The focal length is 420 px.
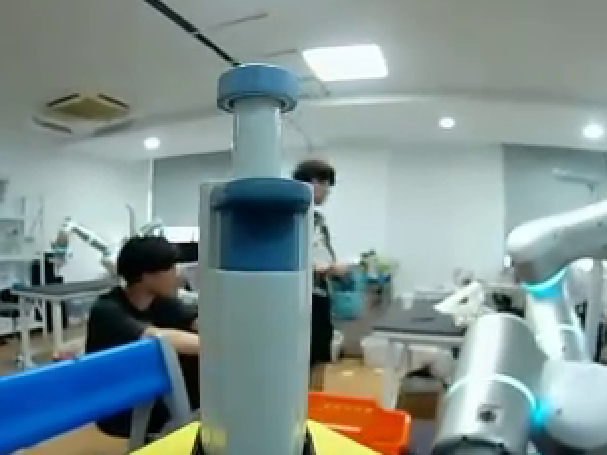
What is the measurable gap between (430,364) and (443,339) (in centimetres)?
121.6

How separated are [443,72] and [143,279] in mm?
3045

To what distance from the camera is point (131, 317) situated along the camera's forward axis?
1.438 m

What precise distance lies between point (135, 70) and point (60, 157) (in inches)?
97.08

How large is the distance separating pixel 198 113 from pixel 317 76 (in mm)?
1505

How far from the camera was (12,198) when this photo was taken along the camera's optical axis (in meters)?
4.129

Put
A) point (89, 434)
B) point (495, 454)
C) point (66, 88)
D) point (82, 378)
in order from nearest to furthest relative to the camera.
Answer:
1. point (495, 454)
2. point (82, 378)
3. point (89, 434)
4. point (66, 88)

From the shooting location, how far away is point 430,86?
3694mm

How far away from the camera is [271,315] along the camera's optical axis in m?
0.077

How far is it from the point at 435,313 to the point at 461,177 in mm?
3401

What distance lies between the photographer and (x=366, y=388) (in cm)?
312.0

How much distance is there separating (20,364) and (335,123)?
4150 mm

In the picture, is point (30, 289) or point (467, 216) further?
point (467, 216)

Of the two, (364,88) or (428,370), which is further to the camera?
(364,88)

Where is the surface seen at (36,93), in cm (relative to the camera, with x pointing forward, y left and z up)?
(331.6, 250.7, 137.1)

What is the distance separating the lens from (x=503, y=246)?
16.691 feet

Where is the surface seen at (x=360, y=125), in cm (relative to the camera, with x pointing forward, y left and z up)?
(475.9, -67.9, 118.2)

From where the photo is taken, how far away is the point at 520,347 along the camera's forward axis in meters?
0.388

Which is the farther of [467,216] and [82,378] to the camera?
[467,216]

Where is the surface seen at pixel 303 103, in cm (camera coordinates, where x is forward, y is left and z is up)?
(408.2, -2.1, 123.6)

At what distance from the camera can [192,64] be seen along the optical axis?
3.208 meters

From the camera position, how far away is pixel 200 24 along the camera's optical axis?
2.581m

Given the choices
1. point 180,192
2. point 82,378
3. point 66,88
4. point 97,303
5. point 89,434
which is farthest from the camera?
point 180,192
